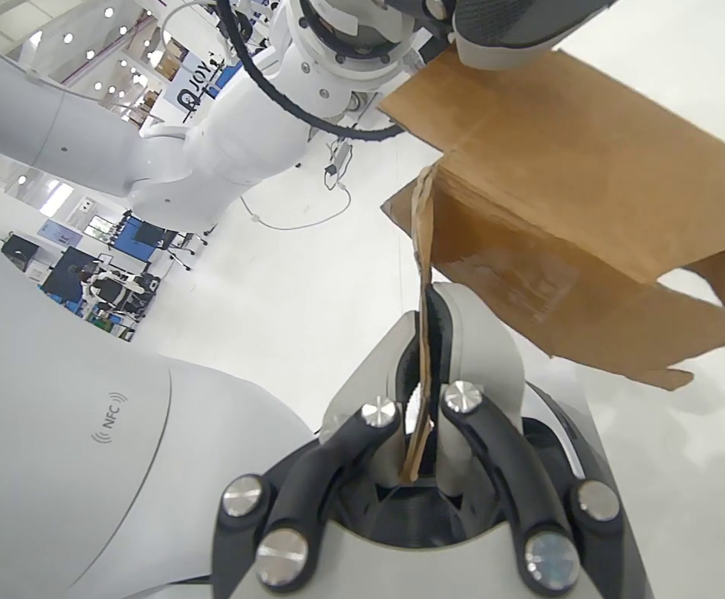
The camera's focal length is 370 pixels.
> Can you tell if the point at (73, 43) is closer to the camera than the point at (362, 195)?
No
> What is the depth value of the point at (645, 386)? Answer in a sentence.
Looking through the camera, the point at (645, 386) is about 0.236 m away.
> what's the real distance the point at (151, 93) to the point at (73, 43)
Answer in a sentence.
A string stretched from the point at (151, 93) to the point at (73, 43) would measure 1.124 m.
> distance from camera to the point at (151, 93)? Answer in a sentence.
The point at (151, 93) has a depth from the camera of 5.363 m.
